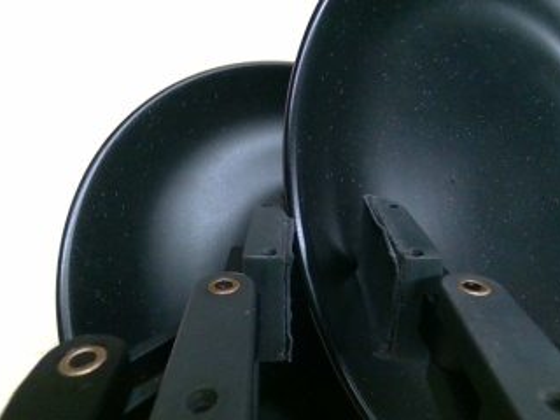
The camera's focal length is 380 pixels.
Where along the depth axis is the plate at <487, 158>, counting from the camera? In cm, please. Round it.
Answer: About 16 centimeters
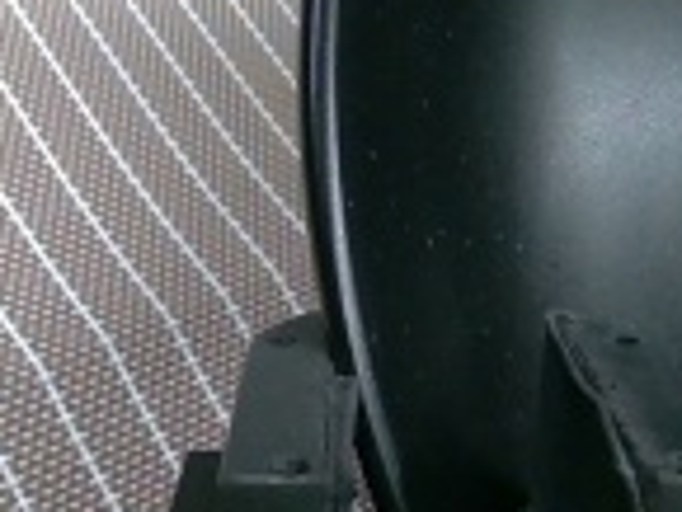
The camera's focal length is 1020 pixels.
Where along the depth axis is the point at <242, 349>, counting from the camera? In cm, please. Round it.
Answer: About 19 centimeters
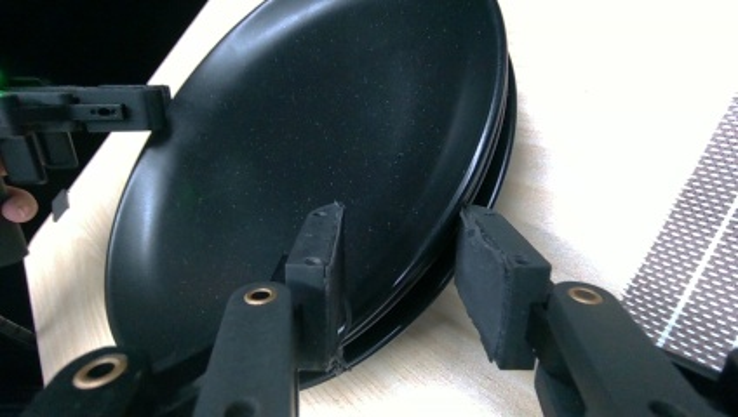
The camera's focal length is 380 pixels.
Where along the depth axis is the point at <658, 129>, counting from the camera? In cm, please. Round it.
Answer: About 13 centimeters
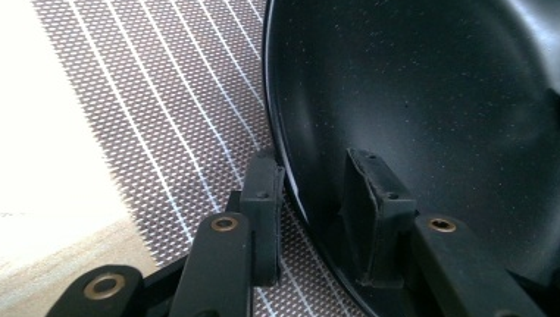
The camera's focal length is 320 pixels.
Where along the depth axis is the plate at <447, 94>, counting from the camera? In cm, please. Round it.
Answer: About 16 centimeters
